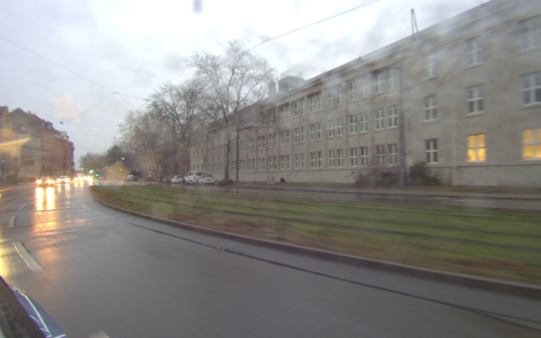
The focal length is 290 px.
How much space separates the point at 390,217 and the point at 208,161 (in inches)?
2431

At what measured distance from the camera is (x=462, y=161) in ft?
72.4

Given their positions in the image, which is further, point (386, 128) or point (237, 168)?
point (237, 168)

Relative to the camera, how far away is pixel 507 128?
19779 mm

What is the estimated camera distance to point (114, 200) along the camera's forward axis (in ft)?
48.8

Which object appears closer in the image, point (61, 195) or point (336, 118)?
point (61, 195)

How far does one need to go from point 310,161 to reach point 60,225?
31.1 m

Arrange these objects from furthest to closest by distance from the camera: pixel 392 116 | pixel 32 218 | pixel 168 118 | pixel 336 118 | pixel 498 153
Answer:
pixel 168 118, pixel 336 118, pixel 392 116, pixel 498 153, pixel 32 218

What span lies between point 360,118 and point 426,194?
1501 centimetres

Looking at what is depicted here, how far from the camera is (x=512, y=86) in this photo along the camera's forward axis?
1956cm

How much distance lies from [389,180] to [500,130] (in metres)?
7.83

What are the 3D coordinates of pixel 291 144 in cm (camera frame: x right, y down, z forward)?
(290, -324, 4011)

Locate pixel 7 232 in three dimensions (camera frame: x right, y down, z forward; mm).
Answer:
(-7216, 1685, 7871)

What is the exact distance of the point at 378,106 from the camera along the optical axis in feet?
94.1

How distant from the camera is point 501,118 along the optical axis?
20.1 metres

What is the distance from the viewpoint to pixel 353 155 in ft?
122

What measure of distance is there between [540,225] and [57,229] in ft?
41.6

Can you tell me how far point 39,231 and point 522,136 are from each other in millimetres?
25648

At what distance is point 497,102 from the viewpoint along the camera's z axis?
66.4 feet

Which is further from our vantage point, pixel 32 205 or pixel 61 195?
pixel 61 195

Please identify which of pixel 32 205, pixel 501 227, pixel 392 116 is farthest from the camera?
pixel 392 116

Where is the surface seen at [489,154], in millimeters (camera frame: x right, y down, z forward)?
(15400, -1001, 20643)

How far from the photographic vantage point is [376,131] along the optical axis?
94.7ft
